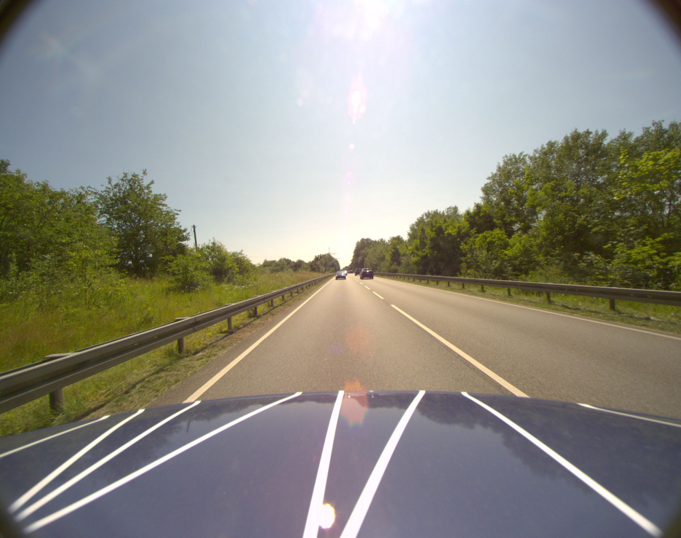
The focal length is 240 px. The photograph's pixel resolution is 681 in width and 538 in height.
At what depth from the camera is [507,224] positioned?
23681 millimetres

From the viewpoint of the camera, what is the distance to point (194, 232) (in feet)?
84.1

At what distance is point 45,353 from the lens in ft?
15.0

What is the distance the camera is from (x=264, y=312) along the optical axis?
9739mm

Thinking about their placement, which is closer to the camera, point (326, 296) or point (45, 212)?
point (45, 212)

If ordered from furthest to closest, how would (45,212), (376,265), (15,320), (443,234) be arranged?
1. (376,265)
2. (443,234)
3. (45,212)
4. (15,320)

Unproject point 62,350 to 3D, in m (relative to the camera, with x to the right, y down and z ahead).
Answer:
(-5.68, 1.60, 4.86)

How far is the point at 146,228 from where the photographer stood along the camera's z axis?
1735 cm

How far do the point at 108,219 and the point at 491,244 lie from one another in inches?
1140

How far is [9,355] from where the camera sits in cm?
428

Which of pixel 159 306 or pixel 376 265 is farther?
pixel 376 265

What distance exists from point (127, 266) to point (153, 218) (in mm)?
3747

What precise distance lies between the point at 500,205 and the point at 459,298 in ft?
80.3

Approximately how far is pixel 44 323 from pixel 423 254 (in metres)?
28.1

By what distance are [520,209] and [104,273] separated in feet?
107

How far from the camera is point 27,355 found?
14.7 feet

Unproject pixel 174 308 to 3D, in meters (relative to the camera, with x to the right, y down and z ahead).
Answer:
(-6.11, 1.34, 8.74)

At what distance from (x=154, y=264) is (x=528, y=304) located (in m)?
21.9

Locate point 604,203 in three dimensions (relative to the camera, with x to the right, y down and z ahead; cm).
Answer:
(1766, -456, 1608)

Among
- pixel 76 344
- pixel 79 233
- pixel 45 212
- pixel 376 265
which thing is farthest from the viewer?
pixel 376 265

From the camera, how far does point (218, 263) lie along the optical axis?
1524cm

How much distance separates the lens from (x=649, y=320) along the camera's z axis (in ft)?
19.5
